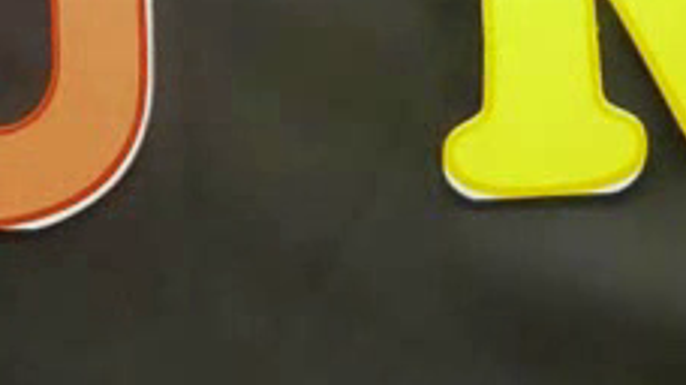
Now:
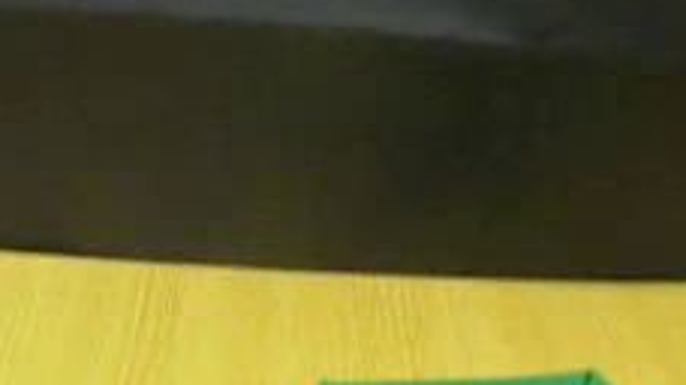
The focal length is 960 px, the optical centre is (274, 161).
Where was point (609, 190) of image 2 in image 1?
out of view
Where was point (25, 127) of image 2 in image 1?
out of view
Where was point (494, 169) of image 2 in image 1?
out of view
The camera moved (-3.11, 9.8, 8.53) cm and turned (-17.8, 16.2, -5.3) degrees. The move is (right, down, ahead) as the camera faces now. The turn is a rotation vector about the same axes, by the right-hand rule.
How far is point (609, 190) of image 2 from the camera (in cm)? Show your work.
Same point in image 1: out of view, so can't triangulate
Estimated depth ≈ 51.9 cm
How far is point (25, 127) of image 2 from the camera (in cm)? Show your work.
Same point in image 1: out of view, so can't triangulate
Estimated depth ≈ 49.0 cm
